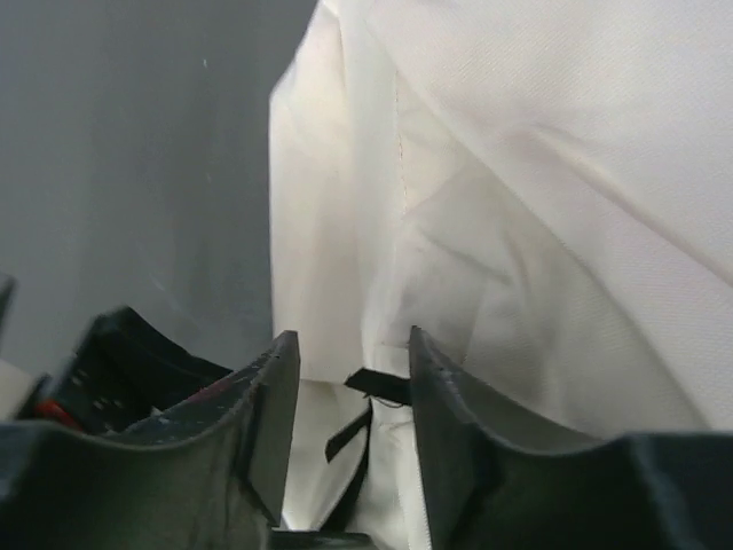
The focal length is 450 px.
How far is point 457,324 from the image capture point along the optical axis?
0.145 m

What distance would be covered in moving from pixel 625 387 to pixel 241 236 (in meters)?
0.221

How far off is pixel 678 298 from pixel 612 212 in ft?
0.083

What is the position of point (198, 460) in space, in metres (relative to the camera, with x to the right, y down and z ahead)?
(-0.019, 0.021, 0.051)

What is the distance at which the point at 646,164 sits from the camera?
0.106m

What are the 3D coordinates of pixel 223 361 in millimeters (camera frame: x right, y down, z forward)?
(-94, 54, 295)

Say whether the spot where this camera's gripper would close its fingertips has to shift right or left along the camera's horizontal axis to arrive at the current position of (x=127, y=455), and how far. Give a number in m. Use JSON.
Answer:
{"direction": "left", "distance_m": 0.018}

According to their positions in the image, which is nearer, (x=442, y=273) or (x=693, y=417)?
(x=693, y=417)

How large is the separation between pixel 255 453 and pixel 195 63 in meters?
0.265

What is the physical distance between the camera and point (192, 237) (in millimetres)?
292

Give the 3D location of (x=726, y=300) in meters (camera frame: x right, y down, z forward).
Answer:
(0.081, 0.005, 0.100)

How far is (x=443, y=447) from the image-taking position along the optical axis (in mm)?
84

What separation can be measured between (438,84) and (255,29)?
0.163m

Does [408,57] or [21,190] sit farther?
[21,190]

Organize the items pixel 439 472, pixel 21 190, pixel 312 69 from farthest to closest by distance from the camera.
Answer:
pixel 21 190 → pixel 312 69 → pixel 439 472

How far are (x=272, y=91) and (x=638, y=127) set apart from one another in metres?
0.197

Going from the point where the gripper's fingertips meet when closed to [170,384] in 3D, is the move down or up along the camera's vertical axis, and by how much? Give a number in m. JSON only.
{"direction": "down", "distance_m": 0.029}

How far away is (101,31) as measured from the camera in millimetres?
304

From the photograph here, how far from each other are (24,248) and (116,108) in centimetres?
17.1

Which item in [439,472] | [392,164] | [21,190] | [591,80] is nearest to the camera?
[439,472]

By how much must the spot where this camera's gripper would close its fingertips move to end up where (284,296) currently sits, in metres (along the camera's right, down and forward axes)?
(-0.038, -0.011, 0.078)

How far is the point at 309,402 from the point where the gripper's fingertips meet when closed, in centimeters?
8.6

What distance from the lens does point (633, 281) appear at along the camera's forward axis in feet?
0.355

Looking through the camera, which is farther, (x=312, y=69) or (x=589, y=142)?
(x=312, y=69)

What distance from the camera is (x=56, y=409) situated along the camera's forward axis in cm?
16.3

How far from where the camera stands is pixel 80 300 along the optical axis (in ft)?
1.173

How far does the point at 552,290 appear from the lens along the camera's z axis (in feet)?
0.410
